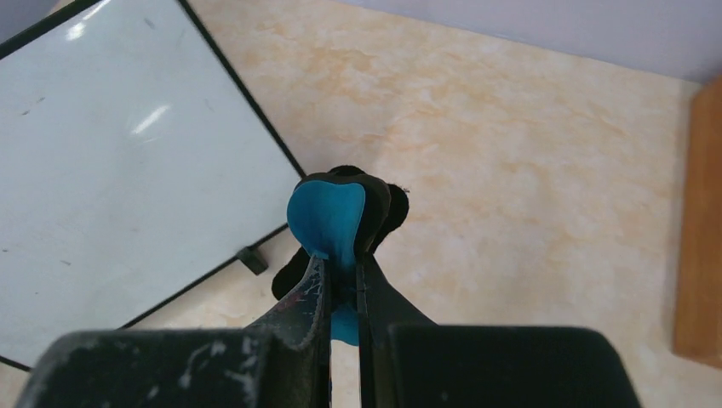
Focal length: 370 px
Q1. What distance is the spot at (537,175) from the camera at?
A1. It's roughly 369 millimetres from the lens.

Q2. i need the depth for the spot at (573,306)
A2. 326 millimetres, roughly.

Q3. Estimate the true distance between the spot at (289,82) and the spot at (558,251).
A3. My estimate is 341 millimetres.

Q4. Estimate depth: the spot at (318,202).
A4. The camera is 126 millimetres from the spot at (318,202).

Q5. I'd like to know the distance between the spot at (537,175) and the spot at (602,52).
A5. Roughly 166 millimetres in a straight line.

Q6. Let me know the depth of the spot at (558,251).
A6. The spot at (558,251) sits about 343 millimetres away.

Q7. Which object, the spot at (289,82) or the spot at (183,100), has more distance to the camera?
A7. The spot at (289,82) sits farther back.

